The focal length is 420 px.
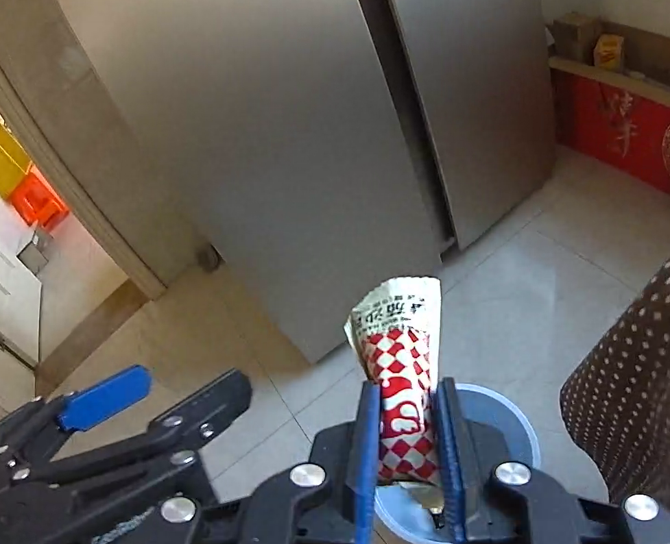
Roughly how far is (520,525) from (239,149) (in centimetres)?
67.4

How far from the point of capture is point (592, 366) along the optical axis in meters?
0.235

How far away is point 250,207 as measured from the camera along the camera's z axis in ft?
2.380

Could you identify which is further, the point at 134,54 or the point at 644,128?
the point at 644,128

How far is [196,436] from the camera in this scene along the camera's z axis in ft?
0.445

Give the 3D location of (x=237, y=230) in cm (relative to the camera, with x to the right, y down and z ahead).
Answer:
(-17.4, -7.3, 73.5)

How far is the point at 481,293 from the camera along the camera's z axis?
3.290 feet

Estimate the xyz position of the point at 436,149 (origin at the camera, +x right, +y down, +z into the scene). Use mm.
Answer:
(211, -264, 858)

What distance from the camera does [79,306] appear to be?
69.96 inches

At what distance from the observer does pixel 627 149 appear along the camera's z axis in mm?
993

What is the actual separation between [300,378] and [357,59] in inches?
29.22

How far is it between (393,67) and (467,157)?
1.021ft

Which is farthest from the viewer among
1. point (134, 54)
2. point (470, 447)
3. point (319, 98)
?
point (319, 98)

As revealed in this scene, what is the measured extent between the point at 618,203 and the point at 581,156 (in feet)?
0.831

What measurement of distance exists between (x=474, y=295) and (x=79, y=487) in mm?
1009

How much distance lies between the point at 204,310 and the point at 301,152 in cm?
79.9

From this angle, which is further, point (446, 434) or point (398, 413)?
point (398, 413)

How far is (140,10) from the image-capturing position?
0.460 meters

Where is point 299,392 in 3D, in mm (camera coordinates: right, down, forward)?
(-93, 293, 1008)

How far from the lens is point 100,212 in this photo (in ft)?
4.171

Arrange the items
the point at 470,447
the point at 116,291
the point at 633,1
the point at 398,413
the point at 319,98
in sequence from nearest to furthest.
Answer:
the point at 470,447 → the point at 398,413 → the point at 319,98 → the point at 633,1 → the point at 116,291

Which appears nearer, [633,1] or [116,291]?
[633,1]

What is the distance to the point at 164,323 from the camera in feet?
4.557
